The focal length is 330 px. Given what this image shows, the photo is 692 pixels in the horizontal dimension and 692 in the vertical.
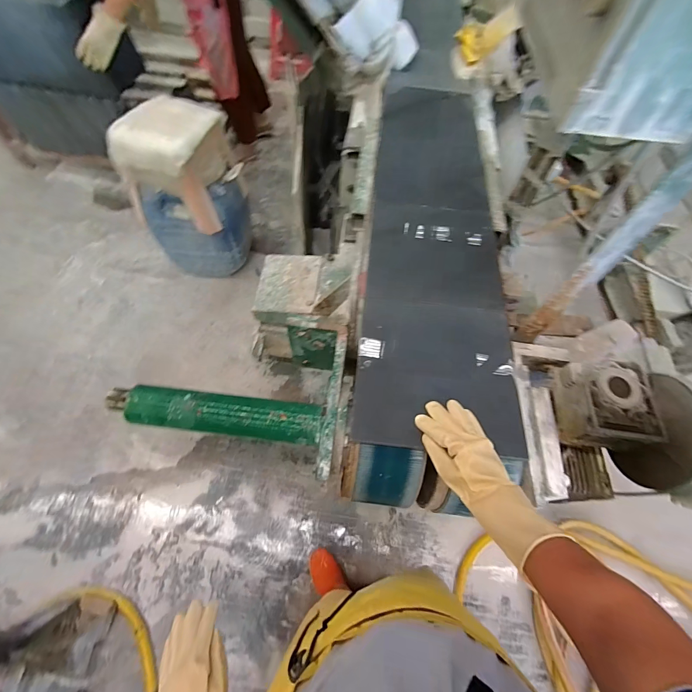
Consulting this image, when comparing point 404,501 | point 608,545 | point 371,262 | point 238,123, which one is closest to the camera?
point 404,501

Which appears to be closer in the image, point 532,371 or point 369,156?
point 532,371

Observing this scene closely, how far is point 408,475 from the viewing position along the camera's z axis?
585mm

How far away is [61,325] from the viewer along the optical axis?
5.030 ft

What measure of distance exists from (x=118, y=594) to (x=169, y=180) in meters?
1.355

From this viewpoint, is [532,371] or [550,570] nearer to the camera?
[550,570]

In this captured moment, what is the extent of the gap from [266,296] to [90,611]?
1071mm

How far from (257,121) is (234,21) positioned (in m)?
0.491

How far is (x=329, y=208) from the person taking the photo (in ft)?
5.805

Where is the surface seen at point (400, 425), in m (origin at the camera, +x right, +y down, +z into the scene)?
(0.098, 0.144, 0.604)

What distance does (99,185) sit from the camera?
1.853m

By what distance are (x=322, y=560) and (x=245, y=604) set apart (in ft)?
0.875

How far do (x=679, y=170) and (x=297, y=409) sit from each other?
685 mm

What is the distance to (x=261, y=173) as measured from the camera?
2077 millimetres

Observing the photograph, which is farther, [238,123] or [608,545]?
[238,123]

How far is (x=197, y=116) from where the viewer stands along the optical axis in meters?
1.143

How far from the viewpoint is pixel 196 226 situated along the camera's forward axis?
1338mm

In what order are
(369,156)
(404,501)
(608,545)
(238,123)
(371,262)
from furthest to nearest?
(238,123) > (608,545) > (369,156) > (371,262) > (404,501)

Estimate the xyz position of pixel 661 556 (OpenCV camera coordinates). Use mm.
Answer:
(1299, 864, 1363)

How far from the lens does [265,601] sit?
1.052 metres

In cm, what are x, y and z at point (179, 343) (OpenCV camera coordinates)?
(-72.1, -1.1, 143.9)

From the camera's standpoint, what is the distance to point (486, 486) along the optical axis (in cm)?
47.3

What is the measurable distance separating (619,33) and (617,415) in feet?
1.704
